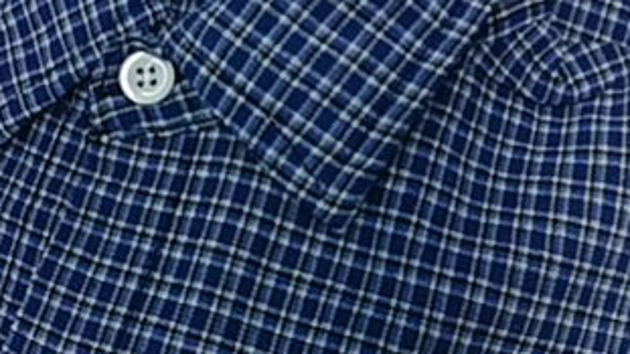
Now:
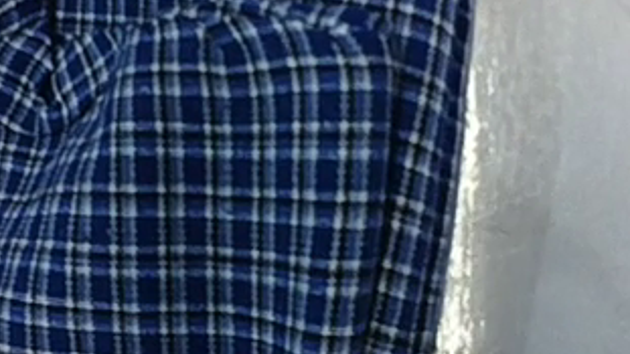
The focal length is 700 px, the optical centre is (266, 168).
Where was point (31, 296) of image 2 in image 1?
[584, 221]
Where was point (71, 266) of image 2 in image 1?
[619, 203]
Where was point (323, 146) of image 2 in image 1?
out of view
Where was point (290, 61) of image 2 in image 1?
out of view
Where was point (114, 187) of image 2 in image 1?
out of view
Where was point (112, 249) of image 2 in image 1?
out of view
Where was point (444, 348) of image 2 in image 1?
out of view
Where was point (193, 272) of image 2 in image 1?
out of view
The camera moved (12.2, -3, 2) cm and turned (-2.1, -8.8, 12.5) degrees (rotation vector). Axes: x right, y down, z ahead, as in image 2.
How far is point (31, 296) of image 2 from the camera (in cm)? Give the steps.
In image 1: (584, 221)
Lens distortion: too large to triangulate
Depth by eye ≈ 10.3 cm
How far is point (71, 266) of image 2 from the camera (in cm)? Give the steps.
In image 1: (619, 203)
Lens distortion: too large to triangulate
Depth by eye ≈ 10.2 cm
